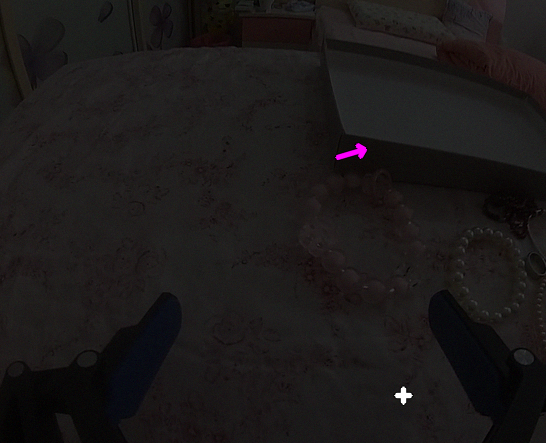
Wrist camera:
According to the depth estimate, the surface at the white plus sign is 11.3 cm from the camera.
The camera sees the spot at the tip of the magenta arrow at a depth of 17.8 cm.
